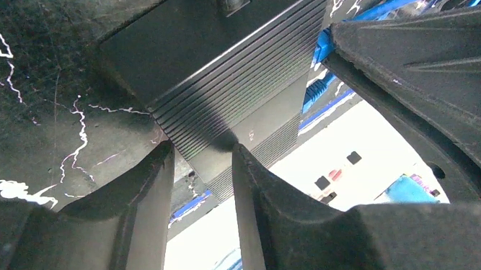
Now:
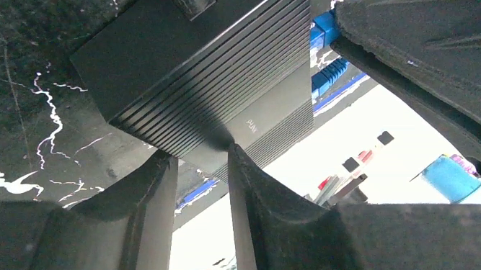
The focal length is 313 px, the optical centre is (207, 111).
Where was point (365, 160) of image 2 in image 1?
[335, 179]
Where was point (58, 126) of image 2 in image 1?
[84, 143]
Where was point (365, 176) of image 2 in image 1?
[334, 194]
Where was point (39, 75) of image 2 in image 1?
[79, 97]
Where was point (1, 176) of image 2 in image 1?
[26, 188]
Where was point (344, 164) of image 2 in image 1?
[316, 182]
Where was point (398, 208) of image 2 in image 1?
on the gripper
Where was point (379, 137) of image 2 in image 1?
[348, 157]
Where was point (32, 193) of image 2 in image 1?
[46, 206]
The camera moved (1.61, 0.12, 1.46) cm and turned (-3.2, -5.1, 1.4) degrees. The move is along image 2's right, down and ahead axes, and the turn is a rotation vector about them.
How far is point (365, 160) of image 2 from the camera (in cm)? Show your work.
Match in image 1: (335, 179)
Lens distortion: small
With the camera's turn undone = (335, 179) rotated by (3.2, 5.1, -1.4) degrees = (369, 160)
Parallax in x = 369 − 365 = 4 px, too small to triangulate
Estimated depth ≈ 78.1 cm
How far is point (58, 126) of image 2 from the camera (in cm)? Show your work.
Match in image 1: (84, 143)
Lens distortion: small
With the camera's turn undone = (84, 143) rotated by (3.2, 5.1, -1.4) degrees = (116, 127)
Parallax in x = 116 − 58 = 58 px
Pixels from centre = 116 − 207 = -91 px
Depth = (focal length × move right − pixels from centre × move ahead) / parallax = (313 × 1.61 − (-91) × 1.46) / 58 = (503.93 − (-132.86)) / 58 = 636.79 / 58 = 11.0 cm
